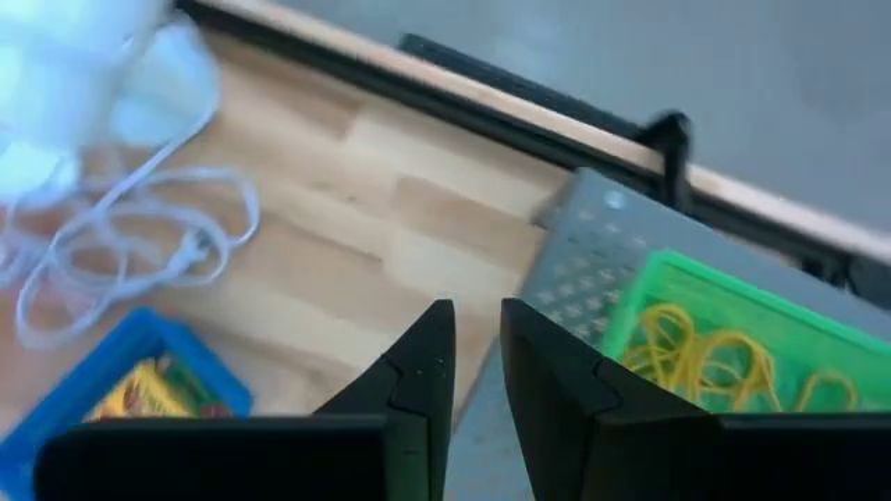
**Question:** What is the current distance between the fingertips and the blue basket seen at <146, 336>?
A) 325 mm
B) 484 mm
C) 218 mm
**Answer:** A) 325 mm

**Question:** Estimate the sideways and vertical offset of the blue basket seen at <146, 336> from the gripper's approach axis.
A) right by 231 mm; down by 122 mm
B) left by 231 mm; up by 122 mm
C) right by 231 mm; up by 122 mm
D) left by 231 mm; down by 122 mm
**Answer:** D) left by 231 mm; down by 122 mm

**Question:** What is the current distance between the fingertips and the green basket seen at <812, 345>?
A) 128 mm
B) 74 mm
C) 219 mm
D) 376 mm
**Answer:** C) 219 mm

